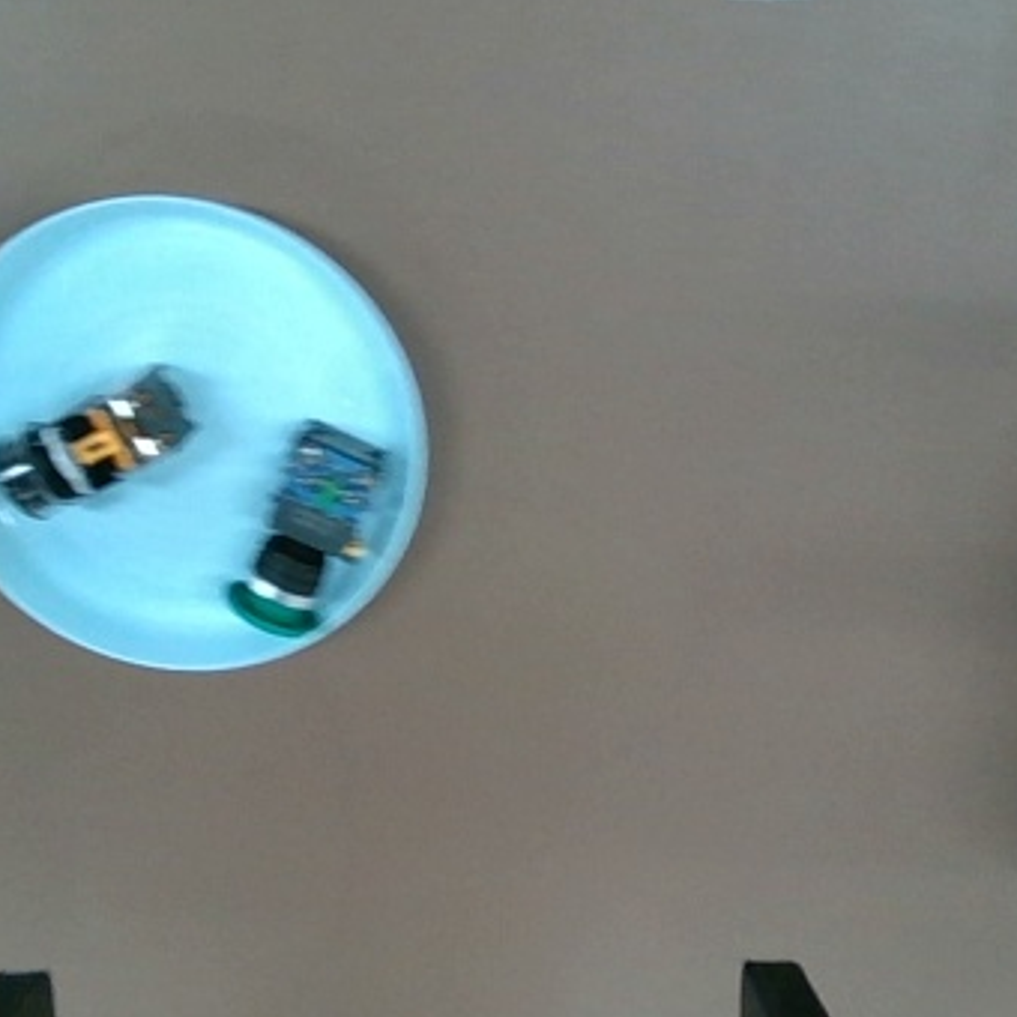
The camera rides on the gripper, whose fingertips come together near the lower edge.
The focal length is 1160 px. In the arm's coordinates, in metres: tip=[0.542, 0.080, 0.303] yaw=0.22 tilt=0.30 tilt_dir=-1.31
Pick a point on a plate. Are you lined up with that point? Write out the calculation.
Plate: at (273, 342)
Going straight down, the gripper lands at: (439, 409)
Error right in the image ≈ -0.062 m
Error up in the image ≈ 0.028 m
Image right, in the arm's axes = (cos(yaw), sin(yaw)) = (cos(0.22), sin(0.22)) = (0.976, 0.218)
Image up, in the arm's axes = (-sin(yaw), cos(yaw)) = (-0.218, 0.976)
Move = error right × image right + error up × image up = -0.062 × (0.976, 0.218) + 0.028 × (-0.218, 0.976) = (-0.067, 0.014) m
Target = tip + move = (0.542, 0.080) + (-0.067, 0.014) = (0.475, 0.094) m
Length of the move = √((-0.067)² + 0.014²) = 0.068 m
Lined up (within 0.02 m)? 0.068 ≥ 0.02, so no
